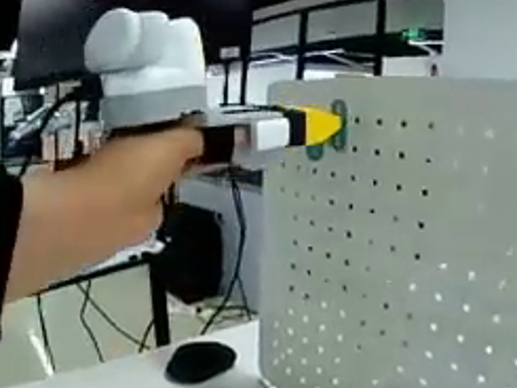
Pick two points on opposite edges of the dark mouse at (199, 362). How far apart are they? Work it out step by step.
True size ≈ 9.1 cm
Endpoints: (169, 362), (235, 362)
Apparent size = 235 - 169 = 66 px
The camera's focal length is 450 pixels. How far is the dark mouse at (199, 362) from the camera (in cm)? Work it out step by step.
Depth = focal length · true size / apparent size = 450 · 9.1 / 66 = 62.0 cm
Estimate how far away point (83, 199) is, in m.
0.24
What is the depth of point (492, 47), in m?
2.44
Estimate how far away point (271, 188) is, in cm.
48.1
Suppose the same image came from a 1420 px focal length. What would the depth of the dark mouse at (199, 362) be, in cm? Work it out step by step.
Depth = focal length · true size / apparent size = 1420 · 9.1 / 66 = 195.8 cm
